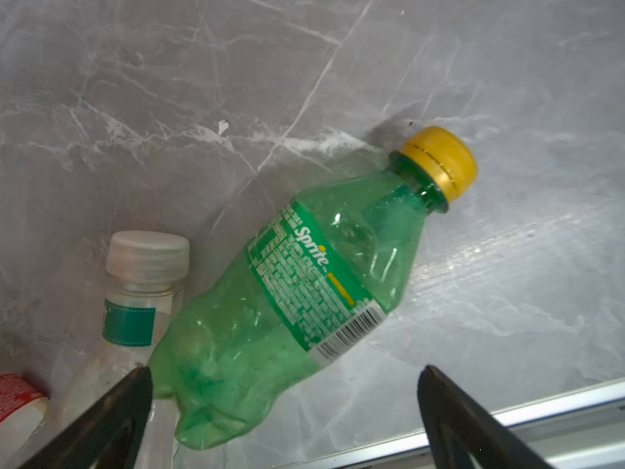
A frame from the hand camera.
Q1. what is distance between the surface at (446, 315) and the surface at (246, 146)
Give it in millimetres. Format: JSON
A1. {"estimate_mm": 136}

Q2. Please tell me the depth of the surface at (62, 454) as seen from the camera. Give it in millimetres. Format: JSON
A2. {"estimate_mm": 58}

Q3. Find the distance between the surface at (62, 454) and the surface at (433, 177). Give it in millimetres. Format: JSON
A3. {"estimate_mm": 132}

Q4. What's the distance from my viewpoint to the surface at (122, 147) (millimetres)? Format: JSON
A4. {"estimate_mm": 156}

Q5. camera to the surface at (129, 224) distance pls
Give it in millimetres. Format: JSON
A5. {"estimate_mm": 166}

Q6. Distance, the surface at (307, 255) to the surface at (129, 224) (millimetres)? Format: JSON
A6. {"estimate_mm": 131}

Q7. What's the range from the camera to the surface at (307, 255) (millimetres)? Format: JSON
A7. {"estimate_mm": 105}

